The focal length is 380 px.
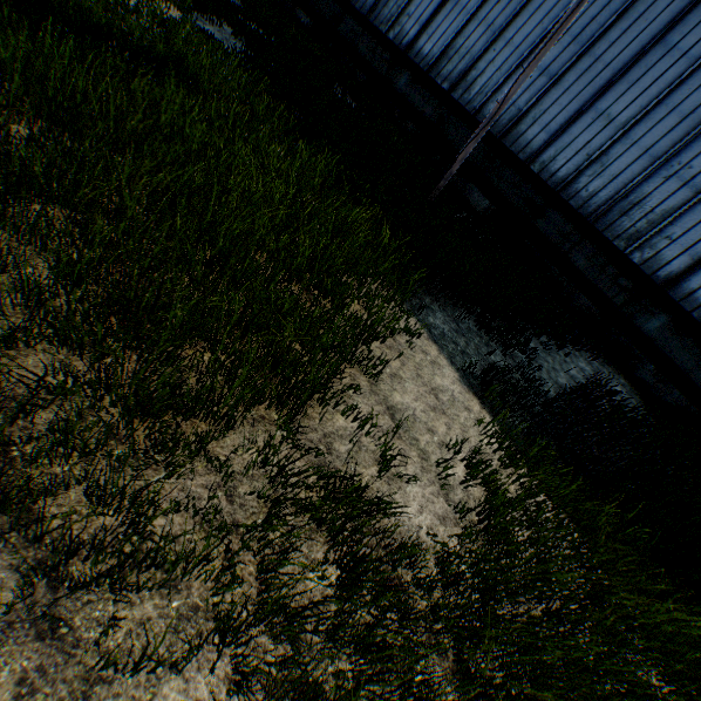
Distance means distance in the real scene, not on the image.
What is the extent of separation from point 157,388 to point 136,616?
139 cm

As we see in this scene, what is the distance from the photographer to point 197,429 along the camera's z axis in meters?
2.73

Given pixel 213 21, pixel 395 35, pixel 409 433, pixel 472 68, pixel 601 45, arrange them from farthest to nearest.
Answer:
pixel 395 35 → pixel 472 68 → pixel 601 45 → pixel 213 21 → pixel 409 433

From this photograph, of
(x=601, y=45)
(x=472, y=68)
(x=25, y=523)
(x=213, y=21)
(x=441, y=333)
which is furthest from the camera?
(x=472, y=68)

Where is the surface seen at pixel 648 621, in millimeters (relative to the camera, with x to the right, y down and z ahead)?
(3239, 2943, 4028)

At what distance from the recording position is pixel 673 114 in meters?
10.5

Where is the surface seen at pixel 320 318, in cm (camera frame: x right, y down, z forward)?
(-35, -38, 444)

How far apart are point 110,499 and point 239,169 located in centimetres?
440

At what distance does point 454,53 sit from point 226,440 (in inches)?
662

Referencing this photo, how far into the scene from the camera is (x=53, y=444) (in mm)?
2228

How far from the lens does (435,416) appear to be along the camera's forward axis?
4667mm

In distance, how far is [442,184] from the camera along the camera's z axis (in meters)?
9.46

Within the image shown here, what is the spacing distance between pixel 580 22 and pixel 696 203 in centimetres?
694

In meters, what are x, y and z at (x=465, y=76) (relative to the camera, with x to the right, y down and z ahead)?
(4.28, -10.12, 13.61)

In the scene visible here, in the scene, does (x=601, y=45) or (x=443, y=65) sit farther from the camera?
(x=443, y=65)

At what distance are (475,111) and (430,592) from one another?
1533 centimetres

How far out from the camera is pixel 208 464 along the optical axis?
9.20 feet

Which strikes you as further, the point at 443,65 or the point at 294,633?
the point at 443,65

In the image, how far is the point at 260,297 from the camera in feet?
12.1

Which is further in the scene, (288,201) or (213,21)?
(213,21)

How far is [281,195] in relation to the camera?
18.2ft

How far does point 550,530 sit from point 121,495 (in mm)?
4172

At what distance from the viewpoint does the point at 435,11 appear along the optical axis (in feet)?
46.3
